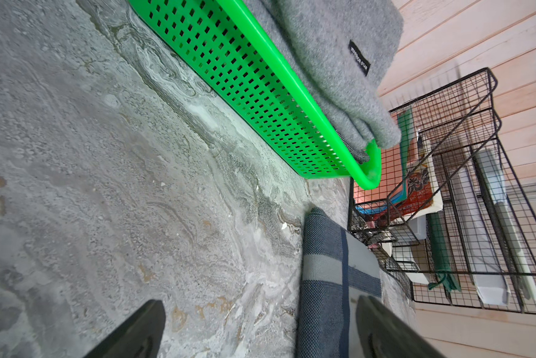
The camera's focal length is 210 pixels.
Relative to the jaws, the side-to-side position of the cloth at pixel (339, 264) is 4.6 inches to the right.
In the pointing direction, the distance still to close between the jaws and the cloth at pixel (339, 264) is 6.2 inches.
The scene depth at the green basket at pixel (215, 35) is 6.6 inches.
The planar move that aligns the end effector with the green basket is 1.4 inches to the left and 4.6 inches up.
